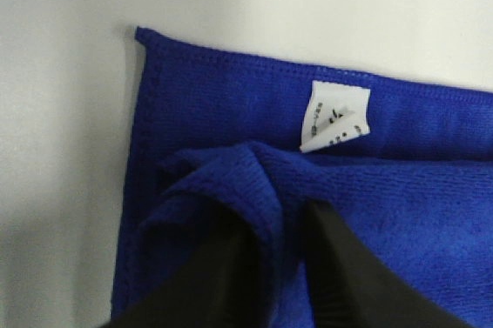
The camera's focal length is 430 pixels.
How far is it from the fingertips to the towel at <453, 193>?
[a] 33 millimetres
[b] 64 millimetres
[b]
